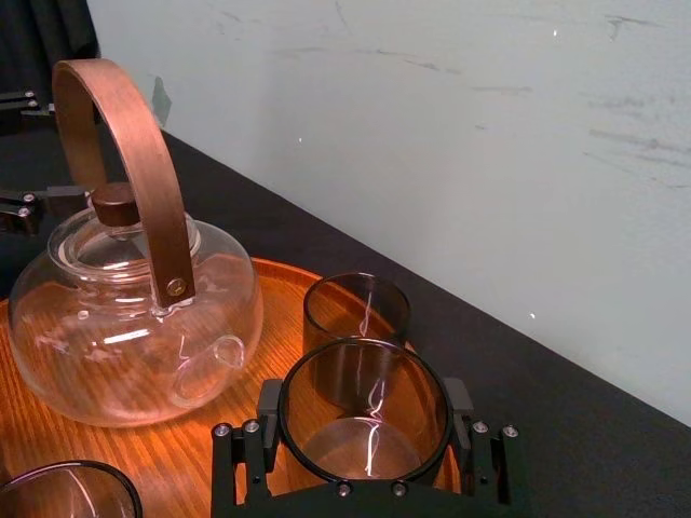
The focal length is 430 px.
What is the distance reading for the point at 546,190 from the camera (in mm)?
309

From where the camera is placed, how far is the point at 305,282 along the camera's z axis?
0.365 meters

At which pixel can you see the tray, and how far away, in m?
(186,466), 0.229 m

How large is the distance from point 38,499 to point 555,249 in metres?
0.332

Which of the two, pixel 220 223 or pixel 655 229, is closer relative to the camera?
pixel 655 229

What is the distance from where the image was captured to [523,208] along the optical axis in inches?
12.83

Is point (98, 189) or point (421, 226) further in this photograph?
point (421, 226)

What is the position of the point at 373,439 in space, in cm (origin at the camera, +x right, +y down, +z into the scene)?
(1.1, 7.8, 19.0)

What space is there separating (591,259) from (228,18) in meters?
0.473

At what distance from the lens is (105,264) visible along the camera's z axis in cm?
22.2

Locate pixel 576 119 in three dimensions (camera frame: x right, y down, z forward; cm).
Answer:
(15.1, -9.7, 27.9)

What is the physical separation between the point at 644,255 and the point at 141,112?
30.6cm

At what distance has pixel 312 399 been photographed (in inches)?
7.34

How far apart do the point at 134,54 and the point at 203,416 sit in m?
0.695

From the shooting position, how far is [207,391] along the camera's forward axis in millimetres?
233

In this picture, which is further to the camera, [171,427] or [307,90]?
[307,90]

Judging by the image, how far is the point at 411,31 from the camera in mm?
341

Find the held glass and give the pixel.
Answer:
(366, 414)

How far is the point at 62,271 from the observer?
0.222 m
